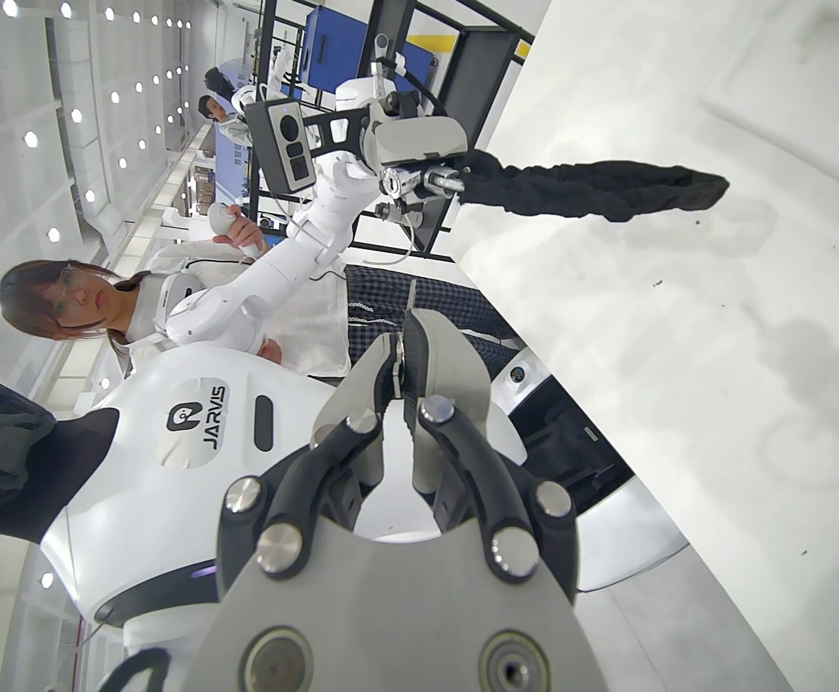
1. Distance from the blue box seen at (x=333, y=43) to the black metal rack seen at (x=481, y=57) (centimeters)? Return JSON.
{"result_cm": 113.4}
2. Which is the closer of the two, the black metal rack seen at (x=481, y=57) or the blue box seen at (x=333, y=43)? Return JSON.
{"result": "black metal rack"}
